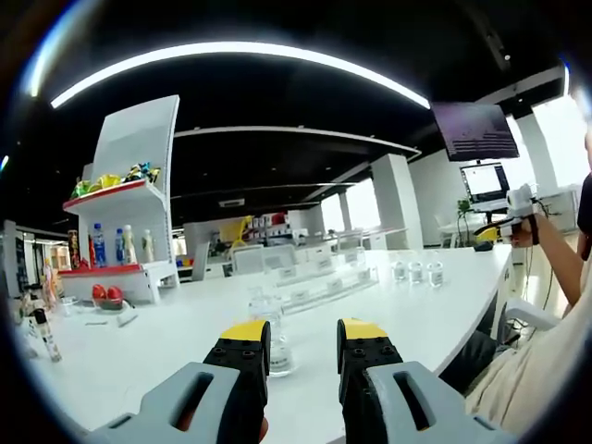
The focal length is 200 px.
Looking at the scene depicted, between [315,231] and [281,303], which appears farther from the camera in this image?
[315,231]

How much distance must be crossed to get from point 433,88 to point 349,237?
2.916m

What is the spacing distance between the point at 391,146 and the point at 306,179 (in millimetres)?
2624

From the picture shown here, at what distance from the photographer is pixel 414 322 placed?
28.7cm

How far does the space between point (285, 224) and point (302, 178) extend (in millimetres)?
1501

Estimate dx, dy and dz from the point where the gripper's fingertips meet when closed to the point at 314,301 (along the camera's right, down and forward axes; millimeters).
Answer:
(35, 153, 373)

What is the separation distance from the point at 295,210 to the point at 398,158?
133.89 inches

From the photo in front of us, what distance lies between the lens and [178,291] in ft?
2.667

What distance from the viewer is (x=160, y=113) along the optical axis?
3.073 feet

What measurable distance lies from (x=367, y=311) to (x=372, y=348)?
37.2 centimetres

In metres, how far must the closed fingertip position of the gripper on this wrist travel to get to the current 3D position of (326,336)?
0.256

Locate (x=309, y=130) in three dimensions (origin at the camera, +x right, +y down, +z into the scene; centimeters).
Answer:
(12.7, -159.4, 304.5)

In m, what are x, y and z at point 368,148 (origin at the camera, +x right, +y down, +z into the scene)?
(1.591, -1.828, 4.232)

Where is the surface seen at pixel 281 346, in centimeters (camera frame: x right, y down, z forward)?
(-2.7, 16.2, 22.5)

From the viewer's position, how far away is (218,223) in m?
6.036

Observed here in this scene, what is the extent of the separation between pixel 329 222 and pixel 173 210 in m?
4.896

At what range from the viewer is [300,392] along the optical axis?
0.575 feet

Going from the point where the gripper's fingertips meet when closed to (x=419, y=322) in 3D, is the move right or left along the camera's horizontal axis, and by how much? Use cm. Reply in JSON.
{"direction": "right", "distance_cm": 21.9}

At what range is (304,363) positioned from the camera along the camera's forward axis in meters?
0.244

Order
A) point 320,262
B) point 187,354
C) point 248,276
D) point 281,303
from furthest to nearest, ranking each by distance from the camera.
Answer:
1. point 248,276
2. point 320,262
3. point 281,303
4. point 187,354

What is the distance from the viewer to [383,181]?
457.9cm

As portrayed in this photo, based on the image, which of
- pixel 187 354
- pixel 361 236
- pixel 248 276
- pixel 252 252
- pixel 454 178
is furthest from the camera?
pixel 454 178

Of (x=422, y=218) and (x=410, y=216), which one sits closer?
(x=410, y=216)

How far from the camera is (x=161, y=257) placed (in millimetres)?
879

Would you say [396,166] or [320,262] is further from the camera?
[396,166]

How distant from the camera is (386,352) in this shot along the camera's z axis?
0.219 feet

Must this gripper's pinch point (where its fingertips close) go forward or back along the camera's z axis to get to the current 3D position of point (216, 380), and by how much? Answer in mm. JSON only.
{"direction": "back", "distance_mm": 74}
